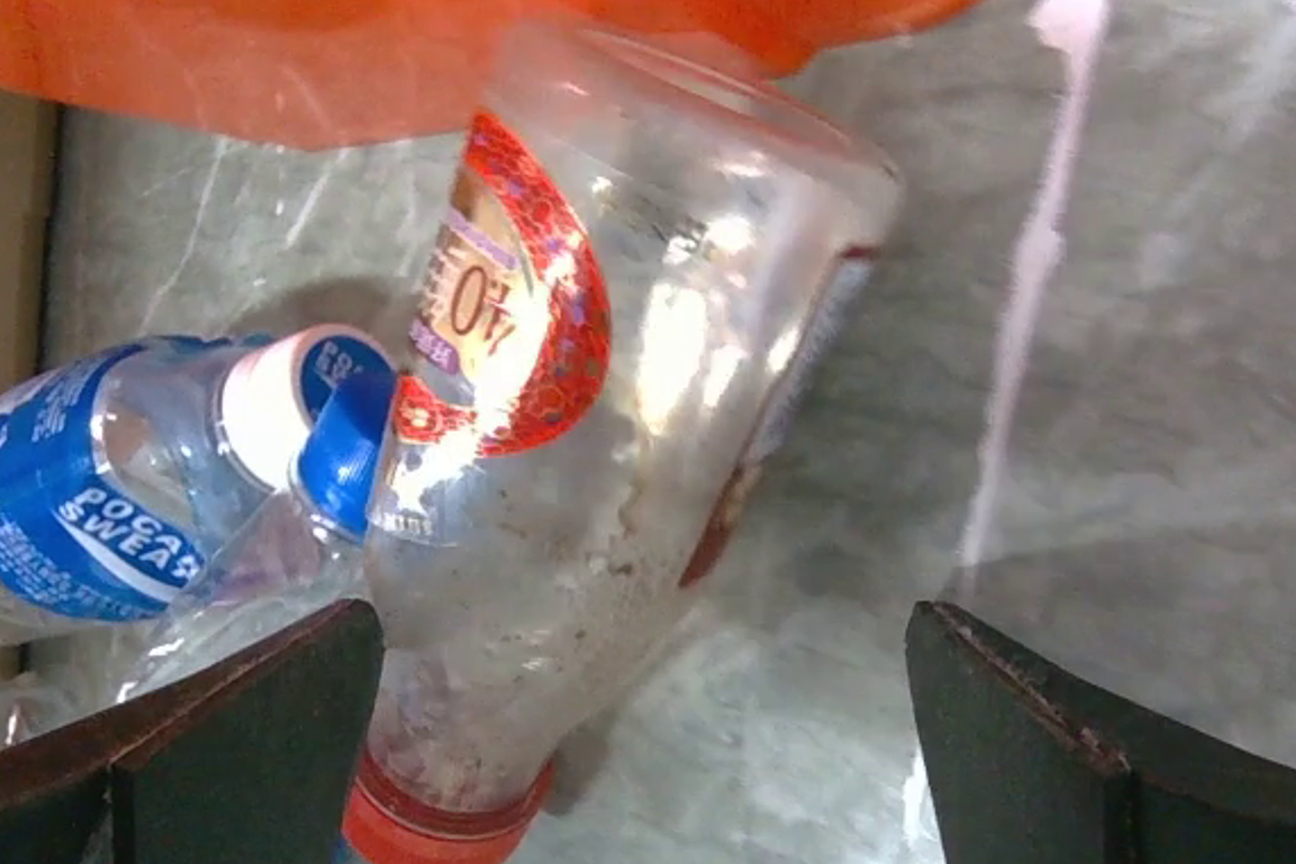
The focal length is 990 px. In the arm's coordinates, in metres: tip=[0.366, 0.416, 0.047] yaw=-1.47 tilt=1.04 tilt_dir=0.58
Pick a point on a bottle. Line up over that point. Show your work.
Bottle: pixel (46, 527)
Where the gripper would land: (644, 622)
Error right in the image ≈ -0.142 m
Error up in the image ≈ 0.012 m
Image right, in the arm's axes = (cos(yaw), sin(yaw)) = (cos(-1.47), sin(-1.47)) = (0.101, -0.995)
Image up, in the arm's axes = (-sin(yaw), cos(yaw)) = (0.995, 0.101)
Move = error right × image right + error up × image up = -0.142 × (0.101, -0.995) + 0.012 × (0.995, 0.101) = (-0.002, 0.143) m
Goal = tip + move = (0.366, 0.416) + (-0.002, 0.143) = (0.364, 0.559) m
Distance to move = √((-0.002)² + 0.143²) = 0.143 m
Lined up before moving (within 0.02 m)? 0.143 ≥ 0.02, so no
